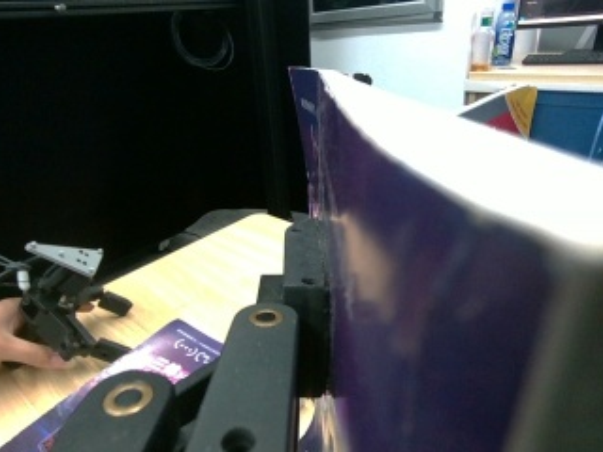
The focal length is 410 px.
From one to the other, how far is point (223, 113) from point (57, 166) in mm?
704

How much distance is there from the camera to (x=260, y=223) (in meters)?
0.795

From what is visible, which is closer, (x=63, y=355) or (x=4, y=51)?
(x=63, y=355)

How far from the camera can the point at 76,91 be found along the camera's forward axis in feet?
4.373

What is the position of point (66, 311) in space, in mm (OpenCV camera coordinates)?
(-267, 98, 465)

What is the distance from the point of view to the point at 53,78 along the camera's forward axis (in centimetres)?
127.1

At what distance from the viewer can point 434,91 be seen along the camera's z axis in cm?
152.9

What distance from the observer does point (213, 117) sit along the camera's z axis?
1771 millimetres

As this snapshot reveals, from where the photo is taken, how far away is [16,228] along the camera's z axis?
4.341 feet

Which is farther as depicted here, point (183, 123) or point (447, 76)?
point (183, 123)

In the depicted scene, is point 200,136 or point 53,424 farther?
point 200,136

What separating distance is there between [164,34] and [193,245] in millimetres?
1108

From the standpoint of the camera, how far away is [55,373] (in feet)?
1.556

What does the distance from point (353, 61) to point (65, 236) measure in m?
1.311

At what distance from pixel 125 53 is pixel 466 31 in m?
1.177

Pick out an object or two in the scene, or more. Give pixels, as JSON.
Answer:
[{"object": "purple cover", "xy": [432, 311]}]

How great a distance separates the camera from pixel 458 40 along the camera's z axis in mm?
1407

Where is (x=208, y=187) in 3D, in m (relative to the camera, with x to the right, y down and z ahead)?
(-0.431, -0.179, 1.897)
